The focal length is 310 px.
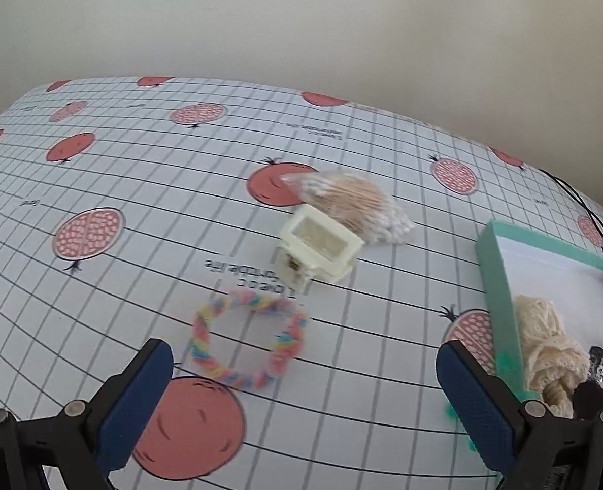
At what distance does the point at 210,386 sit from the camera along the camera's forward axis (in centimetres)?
16.1

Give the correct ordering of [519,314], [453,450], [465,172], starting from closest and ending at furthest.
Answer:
1. [453,450]
2. [519,314]
3. [465,172]

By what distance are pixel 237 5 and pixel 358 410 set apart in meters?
0.547

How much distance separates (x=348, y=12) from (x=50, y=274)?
486 mm

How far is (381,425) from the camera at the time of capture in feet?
0.507

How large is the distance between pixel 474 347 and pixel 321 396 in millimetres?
117

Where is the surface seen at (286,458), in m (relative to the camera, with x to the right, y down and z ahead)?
(-0.008, 0.114, 0.139)

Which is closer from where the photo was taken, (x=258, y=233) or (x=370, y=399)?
(x=370, y=399)

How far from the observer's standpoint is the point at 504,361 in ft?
0.505

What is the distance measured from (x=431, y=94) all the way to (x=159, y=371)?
501 mm

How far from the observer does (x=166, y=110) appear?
0.363 m

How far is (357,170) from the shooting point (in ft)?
1.003

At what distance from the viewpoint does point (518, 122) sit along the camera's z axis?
397mm

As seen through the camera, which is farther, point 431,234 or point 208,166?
point 208,166

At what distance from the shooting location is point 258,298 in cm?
19.6

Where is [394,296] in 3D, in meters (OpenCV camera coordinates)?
(0.066, 0.036, 0.214)

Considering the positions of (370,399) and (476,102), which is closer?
(370,399)

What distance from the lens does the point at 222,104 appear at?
14.87 inches

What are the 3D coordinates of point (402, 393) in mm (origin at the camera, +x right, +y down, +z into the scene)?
(62, 90, 168)

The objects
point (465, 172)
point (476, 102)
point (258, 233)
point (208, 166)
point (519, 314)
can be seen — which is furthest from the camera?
point (476, 102)

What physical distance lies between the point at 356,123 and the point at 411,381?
1.032ft

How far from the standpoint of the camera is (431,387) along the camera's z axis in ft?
0.561

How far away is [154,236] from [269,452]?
176 millimetres
